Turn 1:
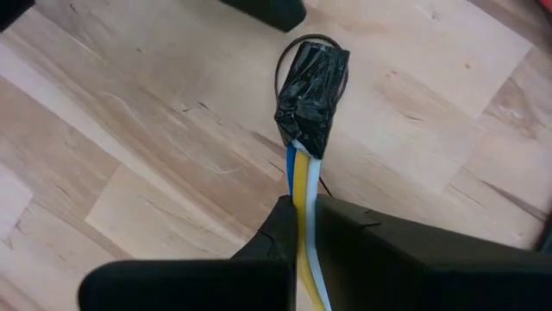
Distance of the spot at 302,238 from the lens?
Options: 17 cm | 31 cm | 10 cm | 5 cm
10 cm
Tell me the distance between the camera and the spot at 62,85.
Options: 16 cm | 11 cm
16 cm
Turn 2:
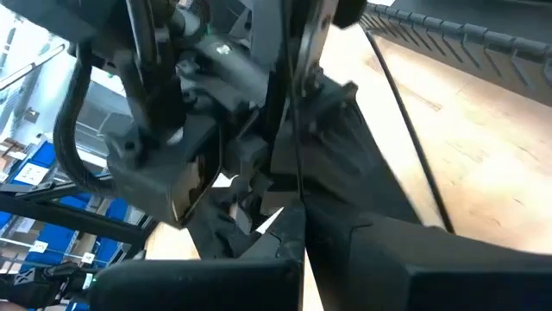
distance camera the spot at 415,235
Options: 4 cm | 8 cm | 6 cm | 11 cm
6 cm
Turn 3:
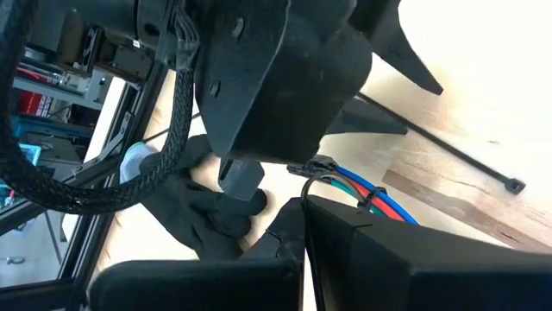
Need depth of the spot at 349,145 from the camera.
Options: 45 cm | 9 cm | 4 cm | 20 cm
20 cm
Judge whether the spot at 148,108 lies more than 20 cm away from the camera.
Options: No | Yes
Yes
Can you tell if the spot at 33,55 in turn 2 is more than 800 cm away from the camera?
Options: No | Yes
No
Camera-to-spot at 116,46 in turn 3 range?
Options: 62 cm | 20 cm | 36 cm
36 cm
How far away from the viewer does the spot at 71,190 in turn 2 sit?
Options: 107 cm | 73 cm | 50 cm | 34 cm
50 cm
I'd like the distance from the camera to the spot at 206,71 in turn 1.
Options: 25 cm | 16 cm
16 cm
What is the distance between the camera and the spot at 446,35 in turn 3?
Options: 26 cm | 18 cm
18 cm
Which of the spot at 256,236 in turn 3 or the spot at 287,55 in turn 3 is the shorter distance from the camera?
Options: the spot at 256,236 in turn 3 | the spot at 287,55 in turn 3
the spot at 287,55 in turn 3
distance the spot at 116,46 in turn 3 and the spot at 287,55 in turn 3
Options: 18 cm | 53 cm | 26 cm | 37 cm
37 cm
